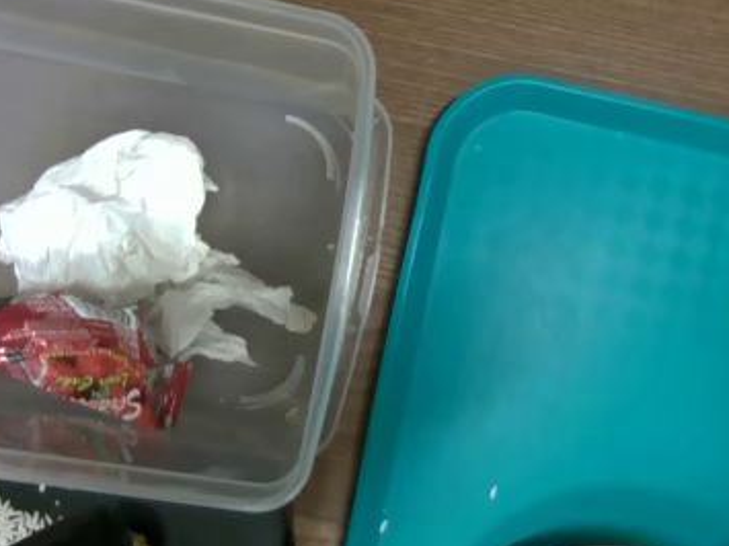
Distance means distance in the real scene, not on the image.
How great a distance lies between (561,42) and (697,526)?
0.270 meters

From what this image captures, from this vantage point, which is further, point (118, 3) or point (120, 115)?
point (120, 115)

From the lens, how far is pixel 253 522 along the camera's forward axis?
13.68 inches

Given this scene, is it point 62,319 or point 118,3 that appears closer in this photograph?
point 118,3

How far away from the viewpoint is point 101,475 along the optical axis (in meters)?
0.256

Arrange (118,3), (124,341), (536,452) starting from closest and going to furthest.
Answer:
(118,3), (124,341), (536,452)

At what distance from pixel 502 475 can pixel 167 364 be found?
17.6 cm

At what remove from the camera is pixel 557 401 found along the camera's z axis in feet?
1.119

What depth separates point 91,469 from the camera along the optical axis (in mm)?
258

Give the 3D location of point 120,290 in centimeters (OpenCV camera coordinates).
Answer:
(-10.7, 0.8, 31.0)

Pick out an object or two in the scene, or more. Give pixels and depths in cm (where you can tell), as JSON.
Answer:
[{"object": "red wrapper", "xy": [29, 354], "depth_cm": 31.0}, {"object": "clear tub", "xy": [350, 181]}]

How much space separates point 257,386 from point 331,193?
0.105 metres

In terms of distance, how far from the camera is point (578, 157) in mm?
342

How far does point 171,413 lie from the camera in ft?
1.029

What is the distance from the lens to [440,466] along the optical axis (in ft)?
1.129

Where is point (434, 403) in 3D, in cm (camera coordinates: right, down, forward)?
(3.7, 6.8, 34.5)

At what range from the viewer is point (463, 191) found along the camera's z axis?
346 millimetres

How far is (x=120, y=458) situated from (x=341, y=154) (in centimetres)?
17.5
